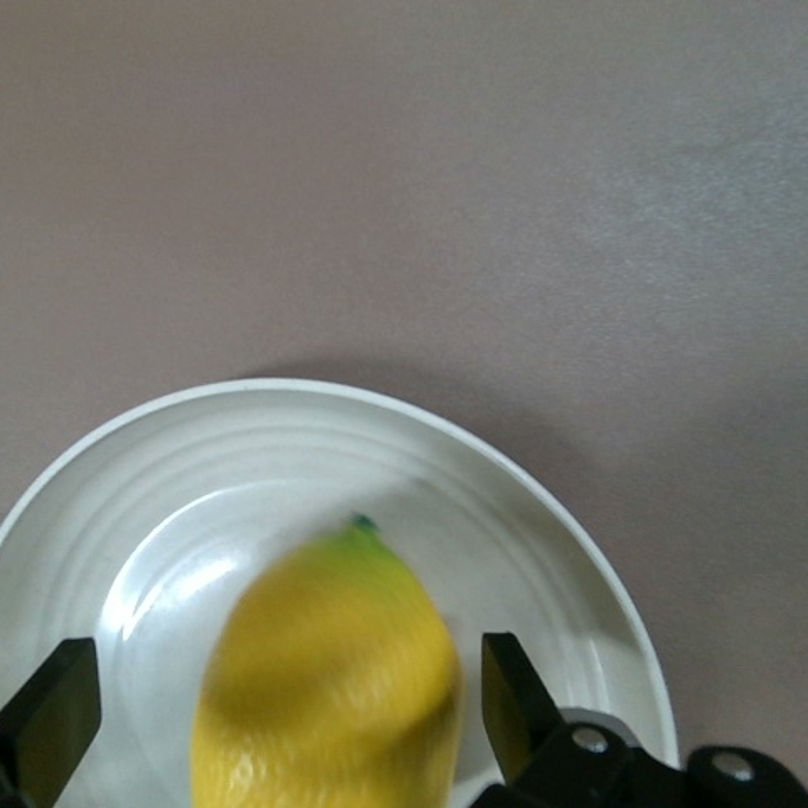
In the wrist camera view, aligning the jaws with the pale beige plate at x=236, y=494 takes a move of 0.017 m to the left and 0.032 m up.
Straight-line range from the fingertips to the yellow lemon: 0.025 m.
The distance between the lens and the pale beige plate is 0.184 m.
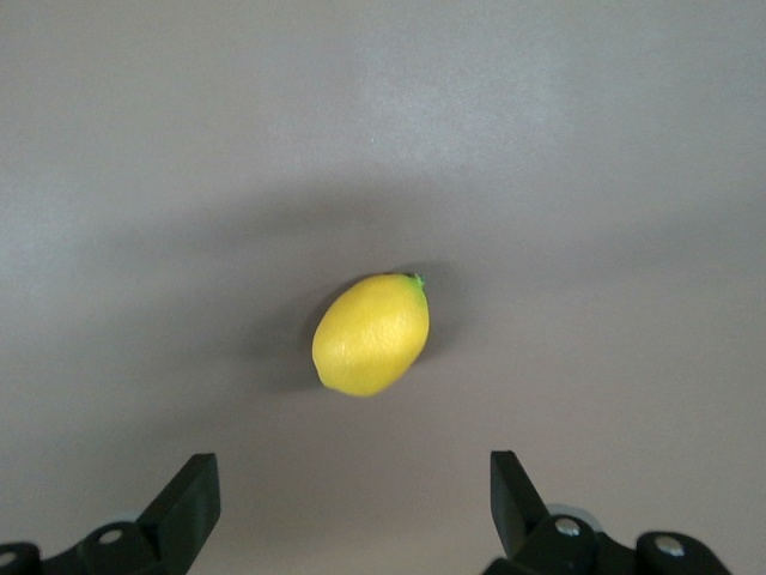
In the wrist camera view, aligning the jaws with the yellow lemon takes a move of 0.003 m to the right and 0.019 m up.
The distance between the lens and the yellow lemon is 0.278 m.
